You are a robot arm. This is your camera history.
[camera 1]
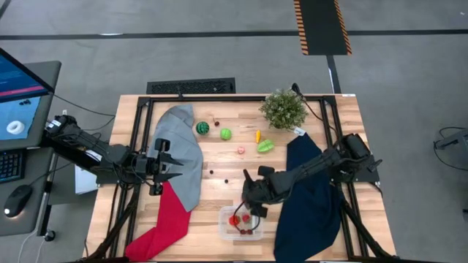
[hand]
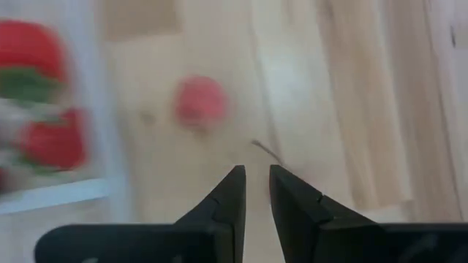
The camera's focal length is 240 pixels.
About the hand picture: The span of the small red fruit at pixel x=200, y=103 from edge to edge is 1.3 in.
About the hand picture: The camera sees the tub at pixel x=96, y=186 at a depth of 5.6 in.
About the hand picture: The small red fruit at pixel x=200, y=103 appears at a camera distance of 5.2 in.
